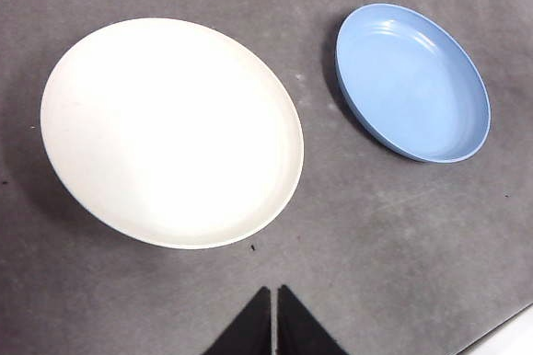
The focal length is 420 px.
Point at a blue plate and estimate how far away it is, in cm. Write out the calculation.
Location: (413, 80)
Endpoints: (344, 19), (477, 152)
Size in the image = √((477 − 344)² + (152 − 19)²) = 188 px
Actual size ≈ 20.1 cm
Depth = focal length × actual size ÷ size in the image = 420 × 20.1 ÷ 188 = 44.9 cm
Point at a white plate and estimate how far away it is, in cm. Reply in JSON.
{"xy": [171, 131], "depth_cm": 35.0}
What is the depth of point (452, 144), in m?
0.464
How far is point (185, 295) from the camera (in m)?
0.307
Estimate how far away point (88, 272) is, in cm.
28.8
